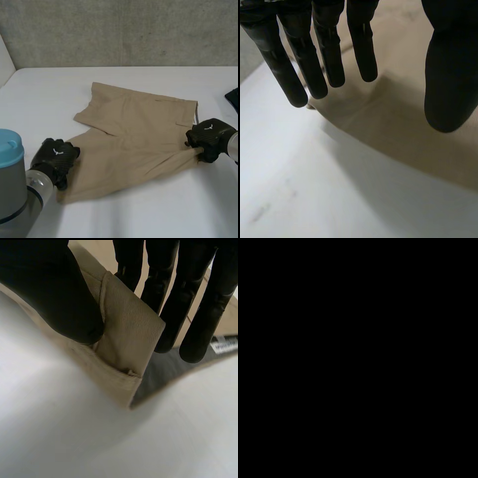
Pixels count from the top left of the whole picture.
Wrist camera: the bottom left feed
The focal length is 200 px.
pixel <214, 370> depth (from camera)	243 mm
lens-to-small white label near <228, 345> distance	283 mm
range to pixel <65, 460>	137 mm
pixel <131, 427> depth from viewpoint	166 mm
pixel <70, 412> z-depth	156 mm
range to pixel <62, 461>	136 mm
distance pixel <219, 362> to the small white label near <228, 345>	48 mm
